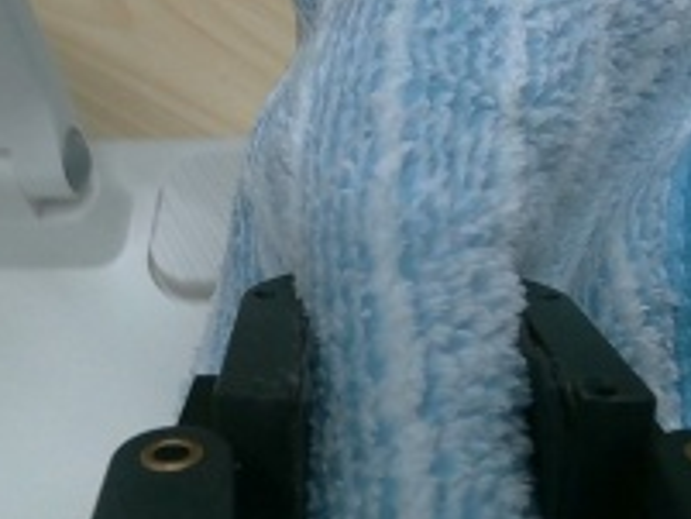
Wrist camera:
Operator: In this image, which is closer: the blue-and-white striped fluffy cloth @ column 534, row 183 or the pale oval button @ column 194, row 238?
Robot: blue-and-white striped fluffy cloth
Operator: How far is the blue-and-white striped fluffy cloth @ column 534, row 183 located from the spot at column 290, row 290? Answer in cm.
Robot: 3.0
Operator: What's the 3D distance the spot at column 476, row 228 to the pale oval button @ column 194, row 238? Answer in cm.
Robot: 11.7
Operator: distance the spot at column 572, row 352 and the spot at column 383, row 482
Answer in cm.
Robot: 2.3
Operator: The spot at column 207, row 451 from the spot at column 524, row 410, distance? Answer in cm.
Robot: 3.2
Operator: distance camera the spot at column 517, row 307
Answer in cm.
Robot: 8.1
